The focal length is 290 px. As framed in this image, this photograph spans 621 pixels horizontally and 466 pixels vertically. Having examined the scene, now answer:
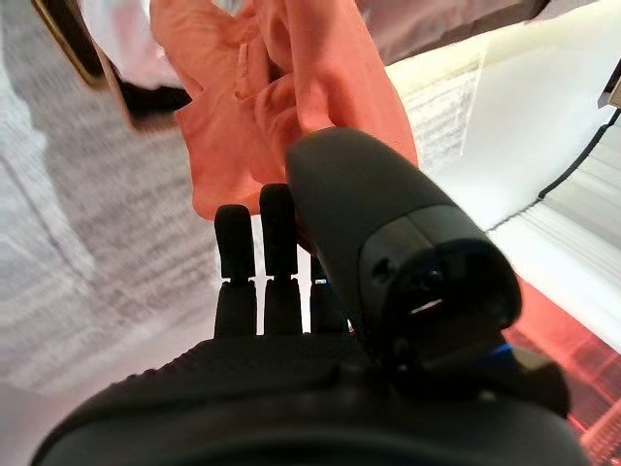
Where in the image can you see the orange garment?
(290, 106)

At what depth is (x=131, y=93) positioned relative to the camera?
0.42 meters

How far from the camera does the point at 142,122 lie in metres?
0.43
